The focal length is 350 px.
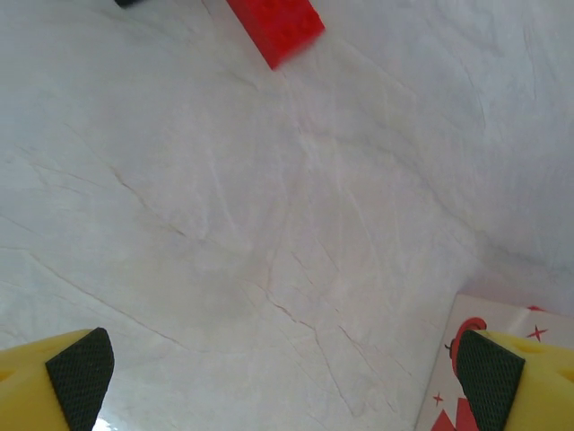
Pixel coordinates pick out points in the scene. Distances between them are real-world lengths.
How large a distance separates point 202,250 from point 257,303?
0.042 meters

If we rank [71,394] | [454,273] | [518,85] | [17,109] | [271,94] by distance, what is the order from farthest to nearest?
[518,85], [454,273], [271,94], [17,109], [71,394]

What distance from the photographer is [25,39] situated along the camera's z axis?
6.51 inches

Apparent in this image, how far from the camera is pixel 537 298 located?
256mm

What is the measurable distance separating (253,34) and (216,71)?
2.9 cm

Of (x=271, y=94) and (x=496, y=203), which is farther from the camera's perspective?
(x=496, y=203)

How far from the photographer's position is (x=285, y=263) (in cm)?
20.0

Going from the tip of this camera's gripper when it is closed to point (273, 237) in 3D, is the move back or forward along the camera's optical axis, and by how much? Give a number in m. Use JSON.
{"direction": "forward", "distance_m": 0.106}

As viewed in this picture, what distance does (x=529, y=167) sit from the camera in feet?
0.841

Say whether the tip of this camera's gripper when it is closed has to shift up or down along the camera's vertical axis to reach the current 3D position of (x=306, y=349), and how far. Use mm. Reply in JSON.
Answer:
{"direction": "down", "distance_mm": 42}

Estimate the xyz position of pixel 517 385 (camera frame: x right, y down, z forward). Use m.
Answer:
(0.049, 0.035, 0.072)

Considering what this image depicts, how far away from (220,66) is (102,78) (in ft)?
0.197

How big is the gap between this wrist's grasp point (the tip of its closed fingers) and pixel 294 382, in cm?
12.3

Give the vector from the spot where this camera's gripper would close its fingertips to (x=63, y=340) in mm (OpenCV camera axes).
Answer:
(-53, -6, -10)

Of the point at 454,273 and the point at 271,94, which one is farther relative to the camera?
the point at 454,273

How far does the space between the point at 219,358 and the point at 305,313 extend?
0.175 ft

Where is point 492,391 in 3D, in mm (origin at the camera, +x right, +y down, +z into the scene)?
(49, 40, 81)

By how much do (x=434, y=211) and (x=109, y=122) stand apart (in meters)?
0.200

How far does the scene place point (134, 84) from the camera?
17.9cm

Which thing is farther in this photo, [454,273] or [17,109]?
[454,273]

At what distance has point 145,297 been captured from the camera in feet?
0.585

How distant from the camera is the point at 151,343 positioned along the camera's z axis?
17.8cm

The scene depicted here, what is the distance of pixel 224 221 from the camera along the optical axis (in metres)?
0.191

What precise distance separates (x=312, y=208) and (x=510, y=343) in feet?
0.439

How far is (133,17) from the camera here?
0.589 ft

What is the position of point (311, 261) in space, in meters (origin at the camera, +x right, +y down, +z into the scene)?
(0.017, 0.026, 0.205)

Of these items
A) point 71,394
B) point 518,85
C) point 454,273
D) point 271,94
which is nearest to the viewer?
point 71,394
